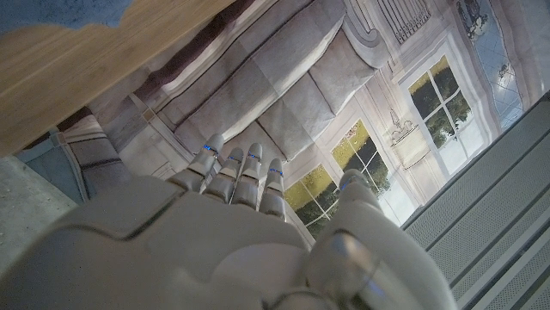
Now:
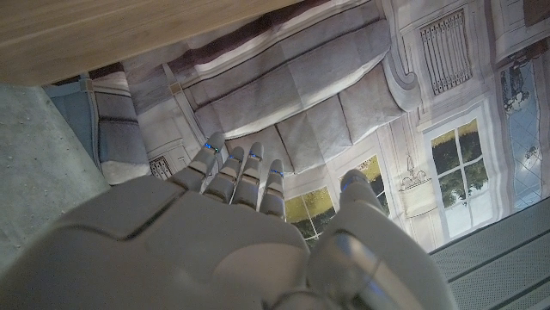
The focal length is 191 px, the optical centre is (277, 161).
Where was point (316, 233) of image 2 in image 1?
[324, 212]
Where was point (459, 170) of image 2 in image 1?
[441, 108]
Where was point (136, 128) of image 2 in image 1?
[120, 166]
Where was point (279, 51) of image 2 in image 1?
[240, 47]
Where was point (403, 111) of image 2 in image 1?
[375, 69]
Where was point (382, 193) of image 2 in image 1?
[376, 153]
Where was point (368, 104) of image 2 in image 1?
[339, 73]
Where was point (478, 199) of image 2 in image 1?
[466, 130]
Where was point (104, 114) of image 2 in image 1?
[84, 162]
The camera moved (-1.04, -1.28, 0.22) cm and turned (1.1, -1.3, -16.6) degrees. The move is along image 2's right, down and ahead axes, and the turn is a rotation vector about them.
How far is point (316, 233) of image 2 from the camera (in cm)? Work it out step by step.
Same point in image 1: (324, 212)
Lens distortion: small
Without the rotation = (324, 212) rotated by (-1.1, 1.3, 16.6) degrees = (312, 228)
Shift in y = 228 - 233 = -5 px, too small to triangulate
Depth: about 61.4 cm
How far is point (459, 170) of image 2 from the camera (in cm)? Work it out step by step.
Same point in image 1: (441, 108)
Lens distortion: small
Without the rotation = (441, 108) rotated by (-1.1, 1.3, 16.6) degrees = (456, 161)
Shift in y = 161 - 170 = -9 px, too small to triangulate
Depth: about 67.4 cm
